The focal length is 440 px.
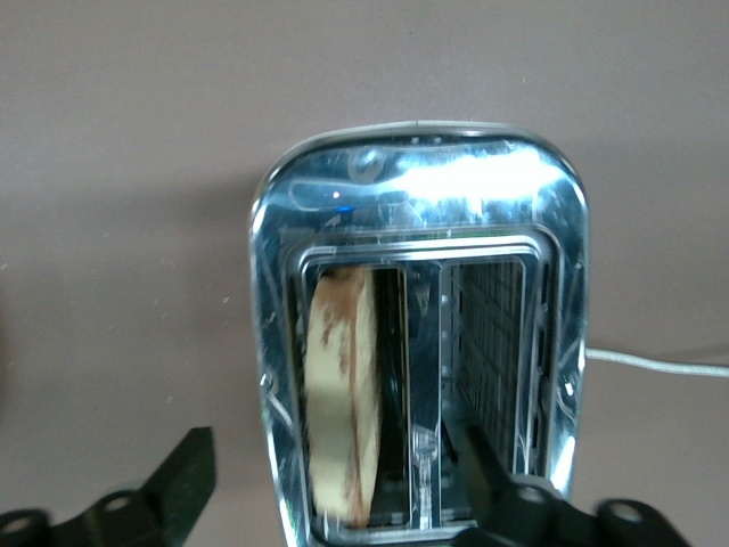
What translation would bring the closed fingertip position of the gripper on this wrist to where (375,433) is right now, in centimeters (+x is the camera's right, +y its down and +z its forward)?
(1.5, 1.7, 5.1)

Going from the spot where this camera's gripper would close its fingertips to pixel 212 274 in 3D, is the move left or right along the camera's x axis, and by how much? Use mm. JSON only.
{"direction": "left", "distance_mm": 119}

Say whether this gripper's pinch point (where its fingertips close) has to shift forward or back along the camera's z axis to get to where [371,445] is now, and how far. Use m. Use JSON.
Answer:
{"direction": "forward", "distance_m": 0.045}

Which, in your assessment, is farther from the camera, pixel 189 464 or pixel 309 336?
pixel 309 336

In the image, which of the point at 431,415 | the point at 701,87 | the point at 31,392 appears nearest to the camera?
the point at 431,415

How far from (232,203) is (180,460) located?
0.260 m

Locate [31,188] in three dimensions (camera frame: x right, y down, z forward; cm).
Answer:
(-26.6, -6.9, 34.5)

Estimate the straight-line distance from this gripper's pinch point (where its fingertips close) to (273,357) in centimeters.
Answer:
5.1

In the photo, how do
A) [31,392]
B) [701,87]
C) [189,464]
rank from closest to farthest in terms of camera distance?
1. [189,464]
2. [701,87]
3. [31,392]

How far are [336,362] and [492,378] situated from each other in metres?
0.108

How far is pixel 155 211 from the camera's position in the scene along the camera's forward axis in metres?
0.354

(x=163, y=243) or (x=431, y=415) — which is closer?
(x=431, y=415)

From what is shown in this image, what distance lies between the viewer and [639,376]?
1.339ft

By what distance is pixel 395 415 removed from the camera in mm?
223

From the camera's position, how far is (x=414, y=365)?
0.656 feet

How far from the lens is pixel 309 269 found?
0.185 meters

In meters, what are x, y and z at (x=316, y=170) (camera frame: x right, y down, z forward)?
(-0.021, -0.042, 0.178)

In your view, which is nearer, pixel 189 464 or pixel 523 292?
pixel 189 464

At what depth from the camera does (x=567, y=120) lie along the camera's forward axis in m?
0.348

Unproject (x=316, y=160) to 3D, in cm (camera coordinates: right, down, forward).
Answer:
(-2.1, -4.7, 17.8)

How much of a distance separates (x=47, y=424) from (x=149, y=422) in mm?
92

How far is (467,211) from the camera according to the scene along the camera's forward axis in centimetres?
18.1

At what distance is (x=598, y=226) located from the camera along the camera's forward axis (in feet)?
1.216

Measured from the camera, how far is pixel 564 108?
34.6 centimetres

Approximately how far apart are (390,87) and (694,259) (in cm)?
30.1

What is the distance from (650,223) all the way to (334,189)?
320 mm

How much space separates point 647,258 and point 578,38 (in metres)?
0.191
